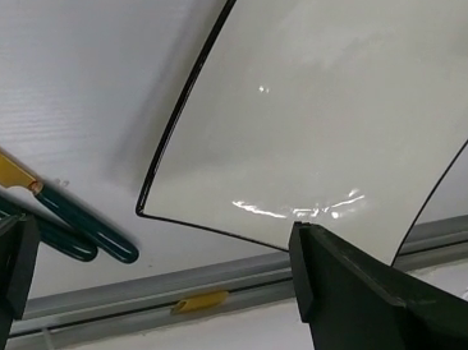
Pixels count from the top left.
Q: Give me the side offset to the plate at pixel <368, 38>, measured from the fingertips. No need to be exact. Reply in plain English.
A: Taken left-right from the claw, the plate at pixel <368, 38> is located 12 cm to the right.
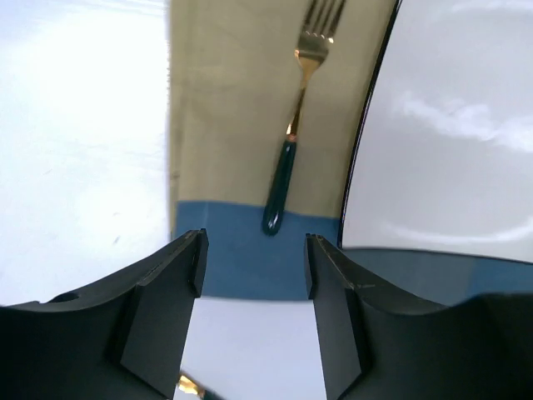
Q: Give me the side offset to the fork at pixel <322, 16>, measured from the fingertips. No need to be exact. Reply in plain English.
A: Taken left-right from the claw, the fork at pixel <322, 16> is located 4 cm to the right.
